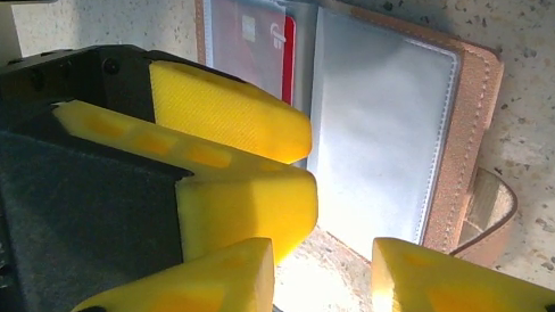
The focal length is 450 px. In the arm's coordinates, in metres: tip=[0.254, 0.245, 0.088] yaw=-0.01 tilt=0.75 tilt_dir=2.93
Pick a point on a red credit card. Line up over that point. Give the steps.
Red credit card: at (249, 38)
Spot straight below the gripper: (465, 152)
Offset right in the picture: about -0.098 m
Offset up in the picture: about 0.024 m
Picture right, in the arm's axes = (cos(yaw), sin(yaw)) = (cos(-0.01), sin(-0.01)) = (1.000, -0.010)
Picture up, in the arm's axes = (-sin(yaw), cos(yaw)) = (0.010, 1.000)
Move = offset right * picture right + offset up * picture up = -0.098 * (1.000, -0.010) + 0.024 * (0.010, 1.000) = (-0.098, 0.025) m
Goal = tip + move = (0.254, 0.245) + (-0.098, 0.025) = (0.156, 0.270) m
Length of the move = sqrt((-0.098)^2 + 0.025^2) = 0.101 m
Lined up already (within 0.02 m)? 0.101 >= 0.02, so no
